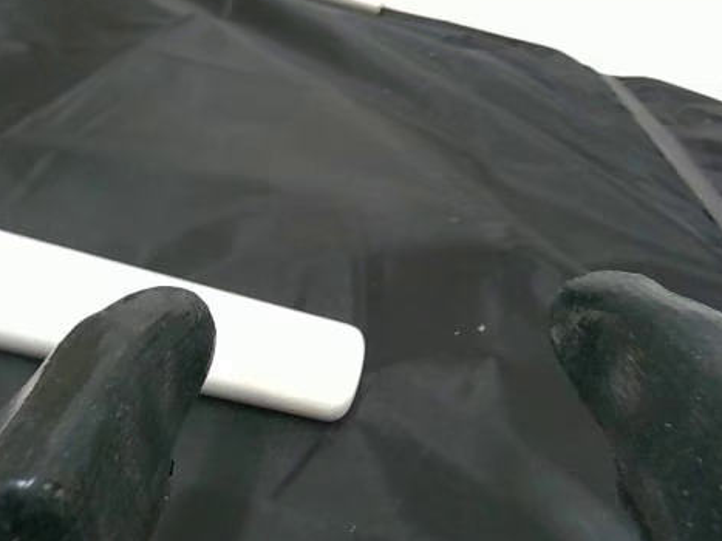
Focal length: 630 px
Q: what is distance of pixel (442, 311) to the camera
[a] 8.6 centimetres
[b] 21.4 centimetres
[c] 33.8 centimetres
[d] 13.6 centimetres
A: b
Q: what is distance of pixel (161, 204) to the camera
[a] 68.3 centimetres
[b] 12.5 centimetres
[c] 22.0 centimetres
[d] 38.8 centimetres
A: c
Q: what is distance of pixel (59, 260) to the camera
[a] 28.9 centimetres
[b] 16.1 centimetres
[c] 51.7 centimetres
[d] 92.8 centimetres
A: b
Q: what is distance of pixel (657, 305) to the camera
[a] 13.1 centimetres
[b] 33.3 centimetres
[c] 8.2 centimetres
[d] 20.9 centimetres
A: c
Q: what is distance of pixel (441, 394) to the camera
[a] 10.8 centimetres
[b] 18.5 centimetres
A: b
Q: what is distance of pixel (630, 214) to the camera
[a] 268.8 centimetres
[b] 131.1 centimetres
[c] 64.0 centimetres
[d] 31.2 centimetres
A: d
